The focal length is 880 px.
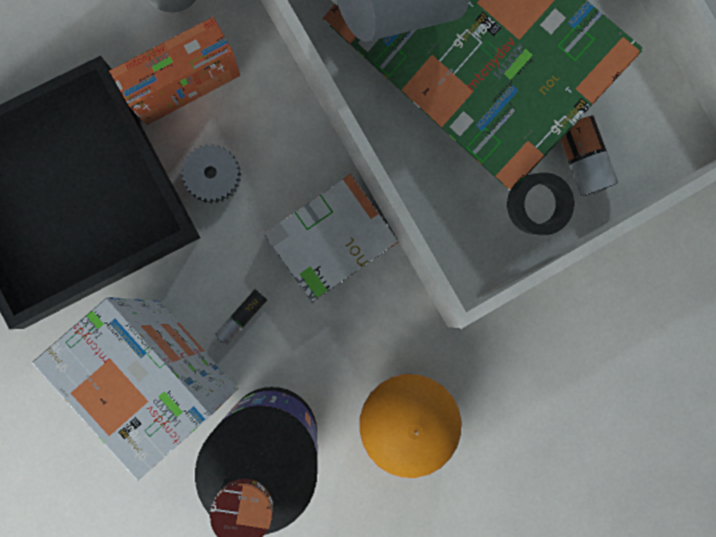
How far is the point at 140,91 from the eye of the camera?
66.8 centimetres

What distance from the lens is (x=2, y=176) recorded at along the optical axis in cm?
73.0

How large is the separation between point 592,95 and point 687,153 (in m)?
0.138

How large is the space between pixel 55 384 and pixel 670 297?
1.655 feet

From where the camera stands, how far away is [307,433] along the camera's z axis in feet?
1.870

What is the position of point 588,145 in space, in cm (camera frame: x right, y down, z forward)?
(19.1, -10.1, 72.2)

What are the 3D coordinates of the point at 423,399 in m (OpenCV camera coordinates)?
(0.050, 0.100, 0.672)

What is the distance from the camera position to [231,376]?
0.734 meters

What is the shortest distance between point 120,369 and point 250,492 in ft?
0.502

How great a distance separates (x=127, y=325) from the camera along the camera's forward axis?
0.547 metres

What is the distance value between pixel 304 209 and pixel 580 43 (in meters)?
0.254

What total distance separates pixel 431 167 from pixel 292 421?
0.284 metres

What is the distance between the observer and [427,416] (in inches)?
26.25

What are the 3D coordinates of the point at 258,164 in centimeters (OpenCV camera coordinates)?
(-8.4, -8.8, 74.4)

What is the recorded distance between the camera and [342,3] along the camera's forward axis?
2.186 feet

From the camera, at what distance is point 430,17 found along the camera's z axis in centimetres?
65.7

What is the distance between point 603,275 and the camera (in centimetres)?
75.3

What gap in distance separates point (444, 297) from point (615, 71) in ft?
0.718
